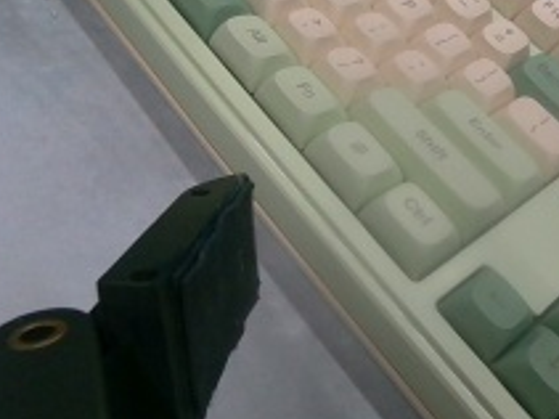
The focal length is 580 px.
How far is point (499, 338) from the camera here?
12.7 centimetres

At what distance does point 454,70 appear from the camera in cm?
17.8

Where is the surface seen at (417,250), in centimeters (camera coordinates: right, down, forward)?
(3.4, 1.0, 13.8)

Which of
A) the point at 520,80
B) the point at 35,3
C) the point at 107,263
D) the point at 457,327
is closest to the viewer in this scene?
the point at 457,327

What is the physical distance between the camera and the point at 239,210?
93 mm

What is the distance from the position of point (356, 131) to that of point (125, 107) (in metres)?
0.073

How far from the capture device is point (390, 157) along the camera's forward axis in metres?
0.151

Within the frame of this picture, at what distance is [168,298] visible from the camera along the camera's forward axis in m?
0.071

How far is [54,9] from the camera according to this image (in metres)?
0.203

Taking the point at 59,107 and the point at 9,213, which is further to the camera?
the point at 59,107

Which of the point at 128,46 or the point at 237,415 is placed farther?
the point at 128,46

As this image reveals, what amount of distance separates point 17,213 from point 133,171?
30 mm

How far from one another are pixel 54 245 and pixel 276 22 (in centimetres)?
8.8

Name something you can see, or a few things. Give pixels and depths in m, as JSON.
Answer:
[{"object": "arrow keys", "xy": [552, 361], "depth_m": 0.123}]

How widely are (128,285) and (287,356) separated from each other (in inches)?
3.29

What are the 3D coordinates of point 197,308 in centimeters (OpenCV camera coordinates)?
(-1.0, 1.2, 7.6)

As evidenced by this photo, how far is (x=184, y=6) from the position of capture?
0.180 metres

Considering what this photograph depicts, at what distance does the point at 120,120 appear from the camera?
181 mm
